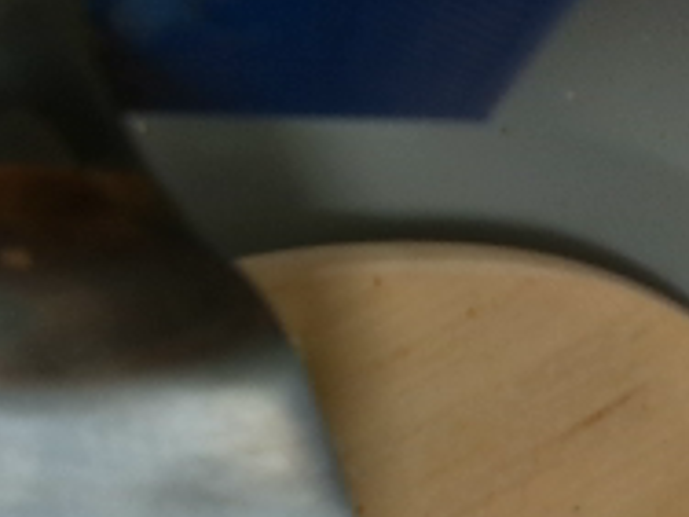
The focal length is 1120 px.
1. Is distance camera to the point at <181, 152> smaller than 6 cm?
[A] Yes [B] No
B
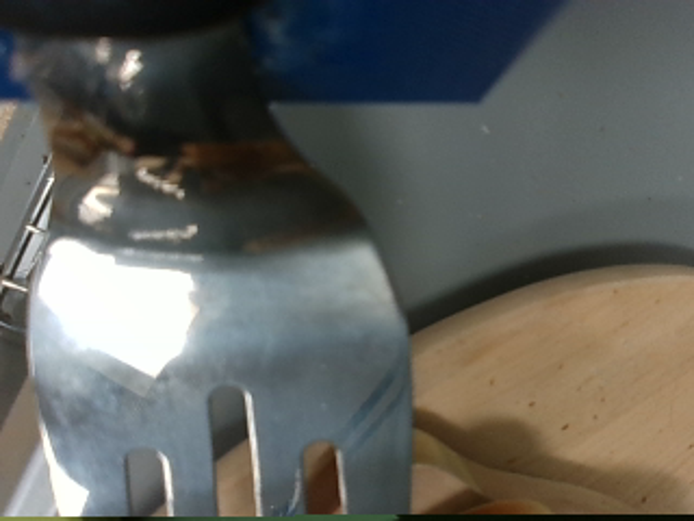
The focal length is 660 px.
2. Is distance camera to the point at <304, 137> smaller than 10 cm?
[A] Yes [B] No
B
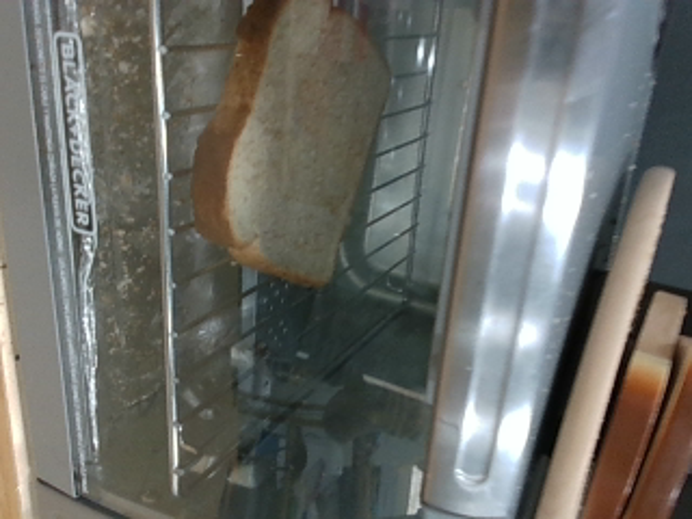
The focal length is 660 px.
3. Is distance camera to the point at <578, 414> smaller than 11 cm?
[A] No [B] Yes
A
